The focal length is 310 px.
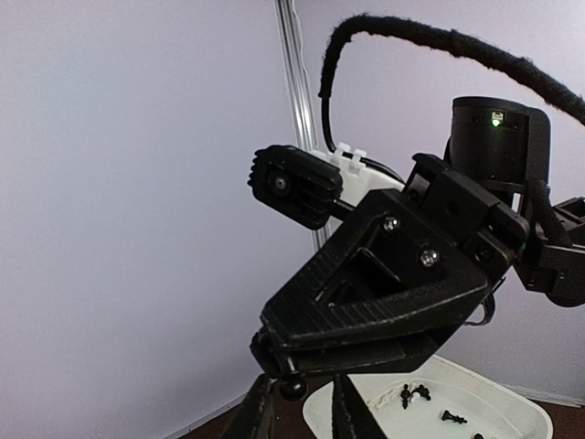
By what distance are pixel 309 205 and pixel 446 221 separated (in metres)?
0.078

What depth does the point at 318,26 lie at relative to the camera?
2.106ft

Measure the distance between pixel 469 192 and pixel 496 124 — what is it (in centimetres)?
8.1

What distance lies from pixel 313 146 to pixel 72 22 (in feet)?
2.001

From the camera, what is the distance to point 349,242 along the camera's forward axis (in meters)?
0.111

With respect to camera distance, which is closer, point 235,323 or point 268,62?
point 235,323

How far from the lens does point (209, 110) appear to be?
0.582 metres

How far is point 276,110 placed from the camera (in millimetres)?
703

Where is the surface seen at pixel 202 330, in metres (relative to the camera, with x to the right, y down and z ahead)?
(-0.196, 0.202, 0.569)

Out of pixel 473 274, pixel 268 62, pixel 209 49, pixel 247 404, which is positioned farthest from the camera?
pixel 268 62

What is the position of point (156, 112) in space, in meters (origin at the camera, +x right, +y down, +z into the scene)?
(-0.269, -0.215, 0.504)

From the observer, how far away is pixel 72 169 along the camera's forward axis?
40.6 cm

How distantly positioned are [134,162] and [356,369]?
20.47 inches

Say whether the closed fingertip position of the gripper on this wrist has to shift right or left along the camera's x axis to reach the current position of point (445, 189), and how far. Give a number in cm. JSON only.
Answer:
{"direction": "right", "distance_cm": 5.9}

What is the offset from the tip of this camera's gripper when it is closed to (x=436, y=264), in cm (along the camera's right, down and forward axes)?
(4.8, -4.0, 1.2)

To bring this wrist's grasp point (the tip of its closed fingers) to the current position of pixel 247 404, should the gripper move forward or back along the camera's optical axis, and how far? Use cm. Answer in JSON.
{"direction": "back", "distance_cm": 2.0}

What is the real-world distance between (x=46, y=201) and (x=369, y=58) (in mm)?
665

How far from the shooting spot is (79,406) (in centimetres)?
38.4

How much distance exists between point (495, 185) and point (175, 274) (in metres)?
0.527

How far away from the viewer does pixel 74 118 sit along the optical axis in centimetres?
40.0

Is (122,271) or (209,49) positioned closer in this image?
(122,271)

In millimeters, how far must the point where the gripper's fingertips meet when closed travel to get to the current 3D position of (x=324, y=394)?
462

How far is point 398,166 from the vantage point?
23.33 inches

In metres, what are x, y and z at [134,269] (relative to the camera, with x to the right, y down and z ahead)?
(-0.290, 0.071, 0.483)

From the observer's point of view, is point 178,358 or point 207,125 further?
point 207,125

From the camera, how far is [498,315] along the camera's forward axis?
49.2cm

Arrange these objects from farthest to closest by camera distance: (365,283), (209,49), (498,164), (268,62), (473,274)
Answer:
(268,62) > (209,49) > (498,164) > (365,283) > (473,274)
